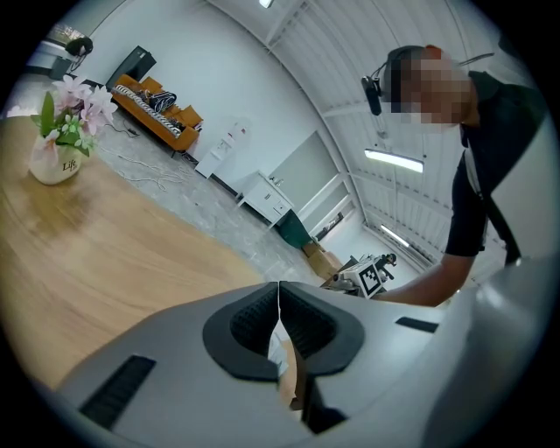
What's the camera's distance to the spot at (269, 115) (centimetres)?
226.6 centimetres.

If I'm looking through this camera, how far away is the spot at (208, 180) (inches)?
87.4 inches.

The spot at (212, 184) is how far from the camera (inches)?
87.5 inches.

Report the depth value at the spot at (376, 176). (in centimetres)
287.2 centimetres.

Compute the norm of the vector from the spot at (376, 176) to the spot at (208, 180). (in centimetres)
391.1 centimetres.

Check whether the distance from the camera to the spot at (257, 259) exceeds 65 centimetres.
Yep.

